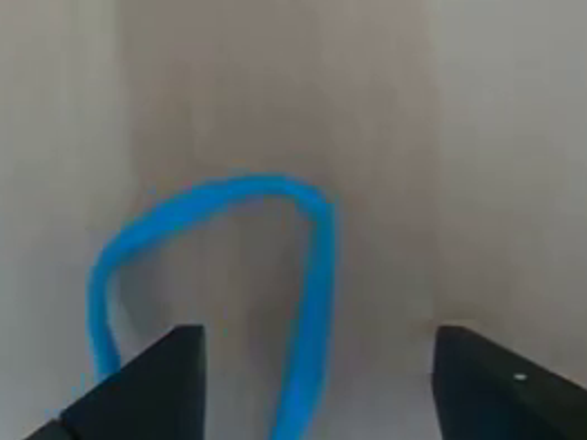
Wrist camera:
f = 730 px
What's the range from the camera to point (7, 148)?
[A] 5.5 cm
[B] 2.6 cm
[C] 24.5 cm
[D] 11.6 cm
[D] 11.6 cm
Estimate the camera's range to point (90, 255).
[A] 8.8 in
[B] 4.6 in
[B] 4.6 in
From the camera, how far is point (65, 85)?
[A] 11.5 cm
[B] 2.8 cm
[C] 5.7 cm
[A] 11.5 cm
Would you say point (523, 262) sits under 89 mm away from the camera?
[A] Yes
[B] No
[B] No
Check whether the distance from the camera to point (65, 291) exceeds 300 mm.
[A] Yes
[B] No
[B] No
